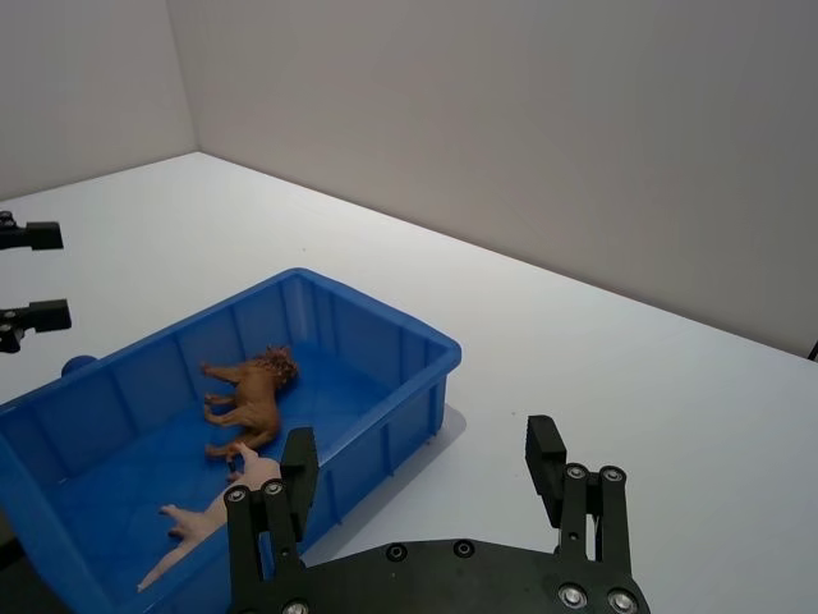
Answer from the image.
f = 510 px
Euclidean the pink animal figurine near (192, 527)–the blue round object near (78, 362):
17.5cm.
